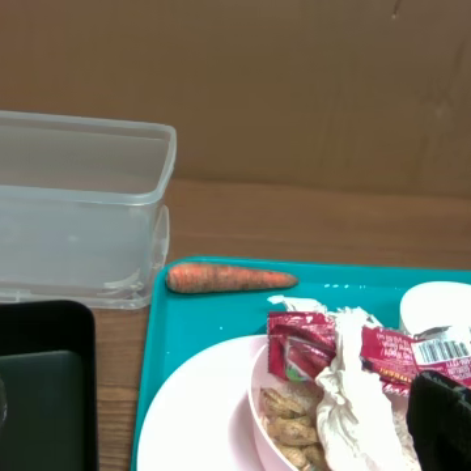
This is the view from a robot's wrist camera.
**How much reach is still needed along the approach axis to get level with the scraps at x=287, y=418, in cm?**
approximately 10.7 centimeters

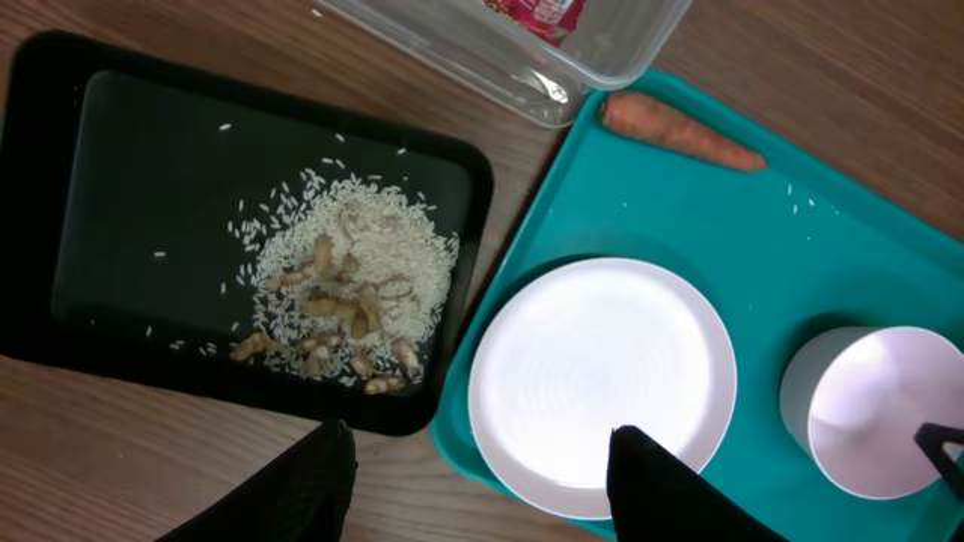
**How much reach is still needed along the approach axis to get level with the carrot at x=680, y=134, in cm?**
approximately 24.6 centimeters

